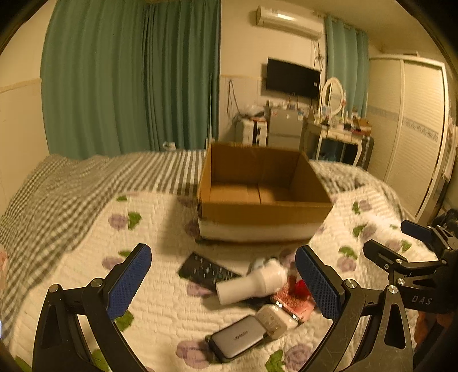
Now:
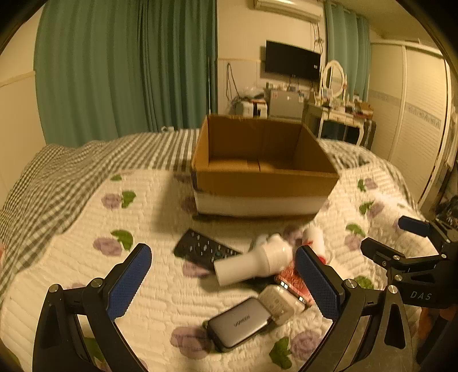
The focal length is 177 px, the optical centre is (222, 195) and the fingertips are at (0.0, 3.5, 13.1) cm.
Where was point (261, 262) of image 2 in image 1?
[259, 283]
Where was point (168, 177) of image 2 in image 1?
[172, 200]
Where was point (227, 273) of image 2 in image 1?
[227, 293]
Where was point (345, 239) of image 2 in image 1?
[337, 261]
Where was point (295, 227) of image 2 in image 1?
[291, 251]
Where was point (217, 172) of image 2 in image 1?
[221, 204]
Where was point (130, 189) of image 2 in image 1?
[136, 211]
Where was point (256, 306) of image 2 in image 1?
[253, 323]
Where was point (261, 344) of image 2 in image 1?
[257, 356]
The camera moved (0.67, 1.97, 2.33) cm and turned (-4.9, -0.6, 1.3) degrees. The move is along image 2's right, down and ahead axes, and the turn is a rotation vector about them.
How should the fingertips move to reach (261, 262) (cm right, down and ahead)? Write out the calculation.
In image 1: (259, 283)
Lens distortion: too large to triangulate
Depth ≈ 19.8 cm
Right of the camera ≈ 4.7 cm
Down from the camera ≈ 8.0 cm
From the fingertips = (right, down, depth) - fingertips = (4.7, 8.0, 19.8) - (0.0, 3.5, 13.1) = (4.7, 4.5, 6.7) cm
Between the fingers? no
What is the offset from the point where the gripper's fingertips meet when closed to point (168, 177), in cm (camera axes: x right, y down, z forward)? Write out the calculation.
In image 1: (172, 200)
Lens distortion: small
With the camera's turn undone = (172, 200) rotated by (4.9, 0.6, -1.3) degrees = (174, 186)
Disparity in y = 186 - 177 = 9 px, too small to triangulate
Depth ≈ 35.8 cm
Right of the camera ≈ -11.3 cm
Down from the camera ≈ -3.9 cm
From the fingertips = (right, down, depth) - fingertips = (-11.3, -3.9, 35.8) - (0.0, 3.5, 13.1) = (-11.3, -7.4, 22.7) cm
Between the fingers? no
